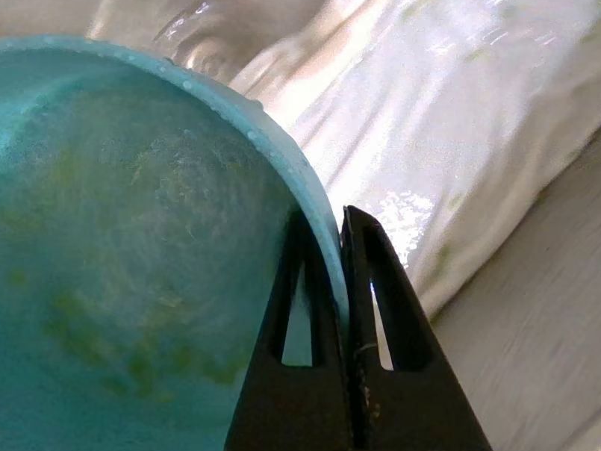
I need to know which is nearer the camera, the teal bowl at pixel (32, 270) or the spot at pixel (436, 134). -> Comparing the teal bowl at pixel (32, 270) and the spot at pixel (436, 134), the smaller distance from the camera belongs to the teal bowl at pixel (32, 270).
Measure the spot at pixel (436, 134) to the teal bowl at pixel (32, 270), straight line. -> distance from the spot at pixel (436, 134) to the teal bowl at pixel (32, 270) is roughly 0.326 meters
Looking at this photo, what's the depth of the spot at pixel (66, 156)? -> The distance from the camera to the spot at pixel (66, 156) comes out to 0.145 meters.
Who's farther from the camera here, the spot at pixel (5, 160) or the spot at pixel (210, 377)? -> In terms of distance to the camera, between the spot at pixel (5, 160) and the spot at pixel (210, 377) the larger belongs to the spot at pixel (210, 377).
The spot at pixel (367, 31): more than 0.17 meters from the lens or not? Reply YES or NO. -> YES.
Need depth of the spot at pixel (465, 168) from the camera. -> Measured from the camera, the spot at pixel (465, 168) is 0.398 meters away.
Tell me how far into the scene the spot at pixel (599, 45) sits, measured from the camera. -> The camera sees the spot at pixel (599, 45) at a depth of 0.377 meters.
Give an estimate of the distance between the spot at pixel (599, 45) and the spot at pixel (5, 160). -> The vector from the spot at pixel (599, 45) to the spot at pixel (5, 160) has a length of 0.415 meters.
